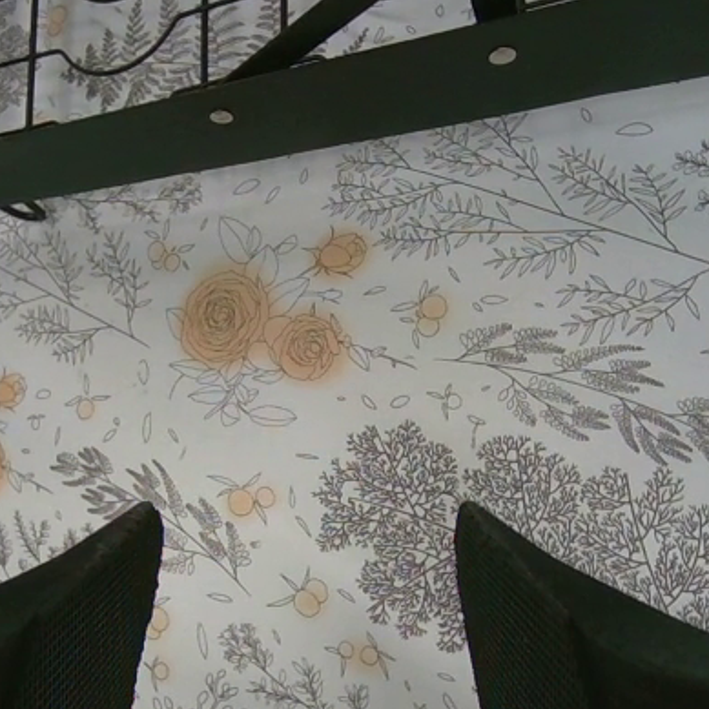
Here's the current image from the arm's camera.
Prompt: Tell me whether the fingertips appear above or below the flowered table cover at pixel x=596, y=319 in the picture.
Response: below

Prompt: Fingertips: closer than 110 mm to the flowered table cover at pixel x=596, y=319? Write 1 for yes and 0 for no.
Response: 0

